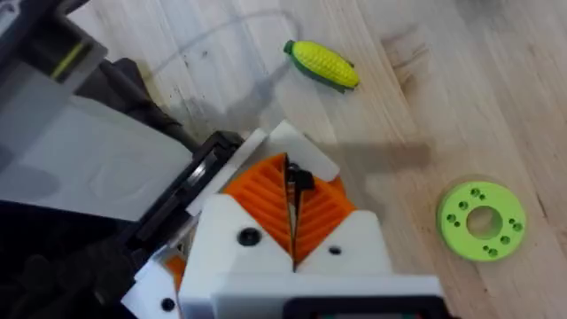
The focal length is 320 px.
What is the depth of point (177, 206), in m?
0.21
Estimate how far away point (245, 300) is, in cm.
10.6
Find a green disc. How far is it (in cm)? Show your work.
Pixel: (485, 247)
Edge pixels: (481, 182), (481, 260)
Size in the image = 260 − 182 = 78 px
Physical size ≈ 8.7 cm
Distance from the camera = focal length × physical size / size in the image = 320 × 8.7 / 78 = 35.7 cm
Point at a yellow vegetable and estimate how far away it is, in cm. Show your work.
Pixel: (322, 65)
Edge pixels: (285, 46), (358, 83)
Size in the image = √((358 − 285)² + (83 − 46)²) = 82 px
Physical size ≈ 9.2 cm
Distance from the camera = focal length × physical size / size in the image = 320 × 9.2 / 82 = 35.9 cm
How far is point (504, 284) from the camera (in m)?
0.37
